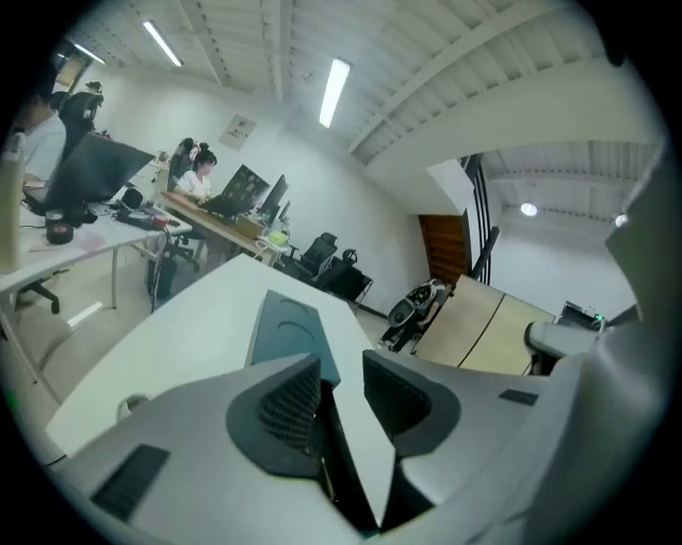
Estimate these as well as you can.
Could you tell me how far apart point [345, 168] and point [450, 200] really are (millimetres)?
Roughly 2384 millimetres

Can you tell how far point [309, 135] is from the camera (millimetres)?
Roughly 2898 millimetres

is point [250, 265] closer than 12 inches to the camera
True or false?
False

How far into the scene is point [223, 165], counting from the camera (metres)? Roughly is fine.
Roughly 2.49 metres

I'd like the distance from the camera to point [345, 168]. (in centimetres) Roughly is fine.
Roughly 342 centimetres

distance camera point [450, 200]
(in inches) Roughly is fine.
Roughly 98 inches

